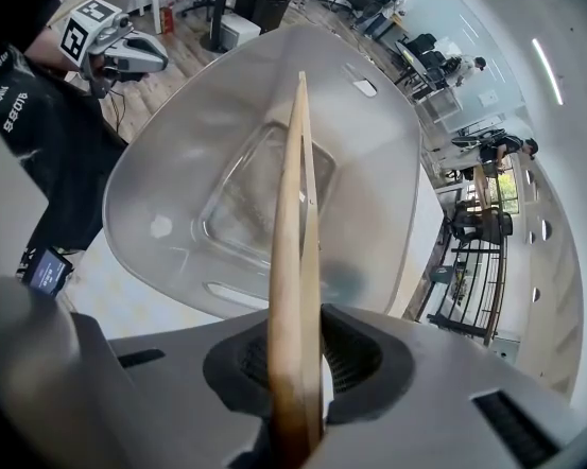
Find the depth of the point at (407, 271). (in mm) Reply in plain English.
=> The estimated depth of the point at (407, 271) from the camera is 474 mm.
Depth of the point at (443, 276) from the viewer in mm? Reply in plain English.
=> As far as I can tell, the point at (443, 276) is 1603 mm from the camera.
What's the camera's distance to the point at (274, 119) in mm? Reply in plain English.
=> Seen from the camera, the point at (274, 119) lies at a depth of 306 mm.
Compare the depth of the point at (400, 312) and the point at (246, 178). Which is farther? Reply in plain English.
=> Depth comparison of the point at (400, 312) and the point at (246, 178): the farther is the point at (400, 312).
Tell me the depth offset from the point at (432, 208) to the point at (437, 297). (in mm) Reply in plain English.
=> The range offset of the point at (437, 297) beyond the point at (432, 208) is 1152 mm.
